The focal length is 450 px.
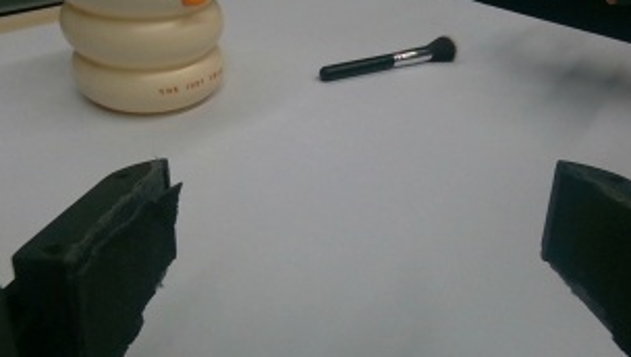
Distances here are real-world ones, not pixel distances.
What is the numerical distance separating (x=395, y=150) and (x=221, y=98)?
132 millimetres

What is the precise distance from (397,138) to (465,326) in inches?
5.74

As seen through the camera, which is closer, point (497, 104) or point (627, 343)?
point (627, 343)

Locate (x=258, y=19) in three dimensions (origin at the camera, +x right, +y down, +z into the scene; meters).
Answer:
(-0.058, -0.164, 0.456)

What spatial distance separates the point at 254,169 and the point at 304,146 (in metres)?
0.040

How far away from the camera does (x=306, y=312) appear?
198mm

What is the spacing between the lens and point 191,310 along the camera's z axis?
19.2 centimetres

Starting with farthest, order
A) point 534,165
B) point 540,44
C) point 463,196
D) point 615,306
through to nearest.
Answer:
point 540,44
point 534,165
point 463,196
point 615,306

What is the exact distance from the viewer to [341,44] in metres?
0.428

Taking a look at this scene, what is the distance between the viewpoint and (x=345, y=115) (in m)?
0.328

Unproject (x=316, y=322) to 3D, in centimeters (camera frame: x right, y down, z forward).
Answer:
(0.1, 6.1, 19.5)

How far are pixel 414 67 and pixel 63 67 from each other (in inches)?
11.38

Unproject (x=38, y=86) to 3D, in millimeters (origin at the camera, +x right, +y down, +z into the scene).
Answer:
(-196, -65, 315)

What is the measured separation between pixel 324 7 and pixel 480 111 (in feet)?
0.778

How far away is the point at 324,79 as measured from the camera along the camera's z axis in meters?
0.364

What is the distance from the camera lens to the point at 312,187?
10.29 inches

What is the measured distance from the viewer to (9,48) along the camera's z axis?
1.159 ft

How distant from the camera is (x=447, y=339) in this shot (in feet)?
0.639

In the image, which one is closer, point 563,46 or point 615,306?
point 615,306

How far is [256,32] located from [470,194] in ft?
0.871

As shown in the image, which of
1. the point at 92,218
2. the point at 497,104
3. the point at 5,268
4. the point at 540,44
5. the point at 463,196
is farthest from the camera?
the point at 540,44

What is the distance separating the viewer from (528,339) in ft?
0.650

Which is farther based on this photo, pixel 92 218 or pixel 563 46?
pixel 563 46
